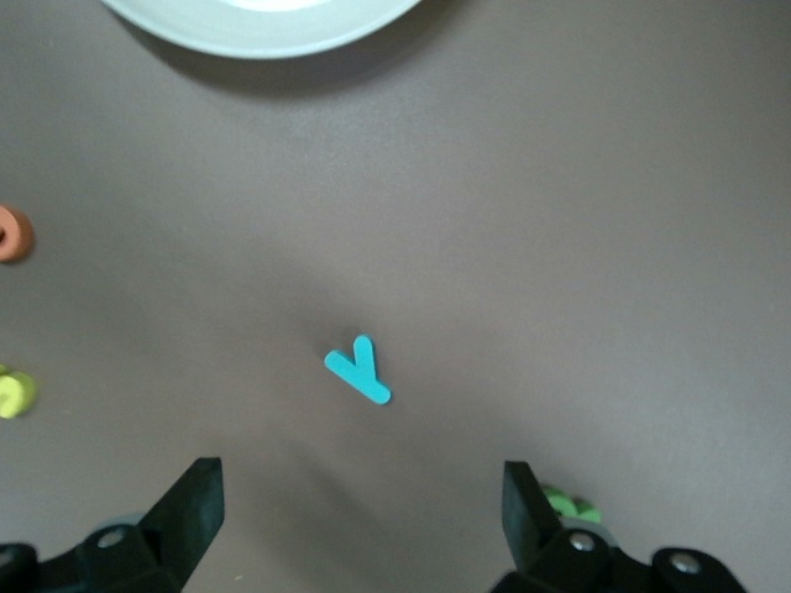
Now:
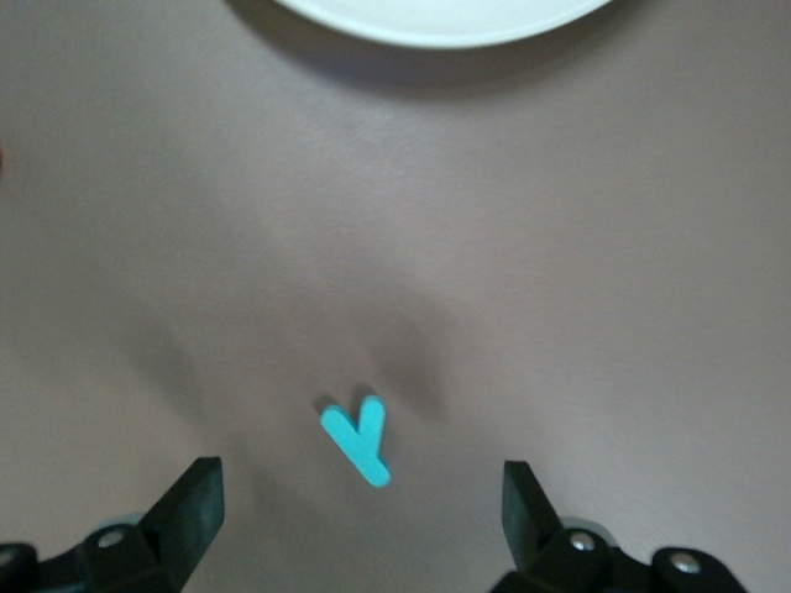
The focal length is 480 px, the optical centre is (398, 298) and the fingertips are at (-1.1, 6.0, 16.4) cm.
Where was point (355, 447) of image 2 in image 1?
[356, 377]
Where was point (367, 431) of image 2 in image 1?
[363, 363]
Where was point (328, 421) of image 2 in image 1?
[330, 363]
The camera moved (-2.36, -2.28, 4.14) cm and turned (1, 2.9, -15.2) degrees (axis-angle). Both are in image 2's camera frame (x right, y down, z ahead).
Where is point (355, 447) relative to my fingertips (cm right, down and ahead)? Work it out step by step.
In image 1: (356, 377)
Lens distortion: small
With the camera's turn undone = (356, 377) rotated by (-1, -2.9, 15.2) degrees = (311, 369)
Disparity in y = 369 − 447 = -78 px
Pixels from centre = 369 − 298 = 71 px
Depth = (focal length × move down − pixels from centre × move ahead) ÷ disparity = (480 × (-2.28) − 71 × 4.14) ÷ (-78) = (-1094.4 − 293.94) ÷ (-78) = -1388.34 ÷ (-78) = 17.8 cm
Right of the camera = (x − centre x) × depth ÷ focal length = (355 − 398) × 17.8 ÷ 480 = -1.6 cm
Down from the camera = (y − centre y) × depth ÷ focal length = (447 − 298) × 17.8 ÷ 480 = 5.5 cm
From the fingertips = (right, down, depth) − fingertips = (-1.6, 5.5, 17.8) − (-1.1, 6.0, 16.4) = (-0.5, -0.5, 1.4) cm
Between the fingers? maybe
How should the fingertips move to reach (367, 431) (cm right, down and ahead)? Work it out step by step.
In image 1: (363, 363)
Lens distortion: small
With the camera's turn undone = (363, 363) rotated by (-1, -2.9, 15.2) degrees = (322, 357)
Disparity in y = 357 − 431 = -74 px
Pixels from centre = 357 − 298 = 59 px
Depth = (focal length × move down − pixels from centre × move ahead) ÷ disparity = (480 × (-2.28) − 59 × 4.14) ÷ (-74) = (-1094.4 − 244.26) ÷ (-74) = -1338.66 ÷ (-74) = 18.1 cm
Right of the camera = (x − centre x) × depth ÷ focal length = (367 − 398) × 18.1 ÷ 480 = -1.2 cm
Down from the camera = (y − centre y) × depth ÷ focal length = (431 − 298) × 18.1 ÷ 480 = 5.0 cm
From the fingertips = (right, down, depth) − fingertips = (-1.2, 5.0, 18.1) − (-1.1, 6.0, 16.4) = (-0.1, -1.0, 1.7) cm
Between the fingers? no
